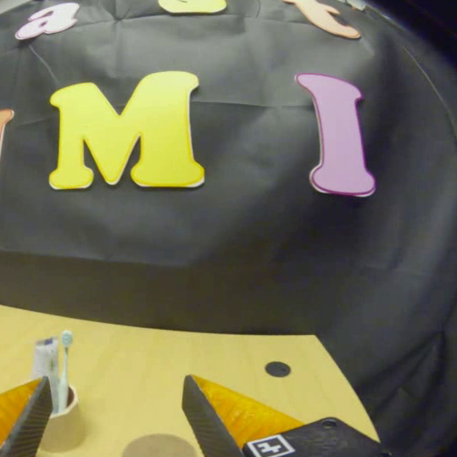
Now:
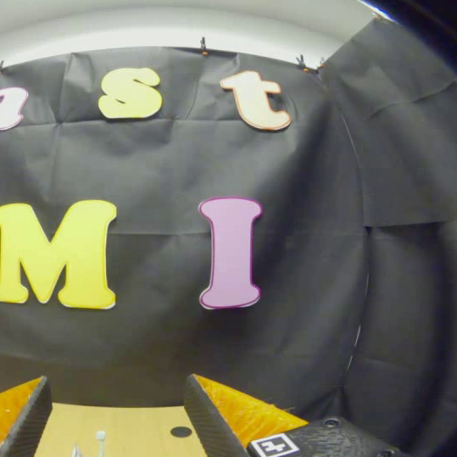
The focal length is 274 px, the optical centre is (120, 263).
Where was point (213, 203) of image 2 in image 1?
[309, 76]
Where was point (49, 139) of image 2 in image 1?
[110, 31]
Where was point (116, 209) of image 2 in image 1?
[198, 79]
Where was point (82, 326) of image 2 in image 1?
[162, 211]
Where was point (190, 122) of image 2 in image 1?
[261, 20]
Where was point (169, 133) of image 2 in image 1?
[242, 25]
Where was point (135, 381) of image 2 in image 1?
[227, 294]
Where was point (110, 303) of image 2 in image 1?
[198, 180]
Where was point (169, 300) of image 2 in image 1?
[274, 176]
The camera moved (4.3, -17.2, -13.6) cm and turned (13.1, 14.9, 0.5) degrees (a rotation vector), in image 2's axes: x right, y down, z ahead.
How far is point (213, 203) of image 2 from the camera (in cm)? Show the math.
Same point in image 1: (309, 76)
Lens distortion: too large to triangulate
Estimated depth ≈ 66.5 cm
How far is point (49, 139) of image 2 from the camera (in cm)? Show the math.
Same point in image 1: (110, 31)
Lens distortion: too large to triangulate
Estimated depth ≈ 74.5 cm
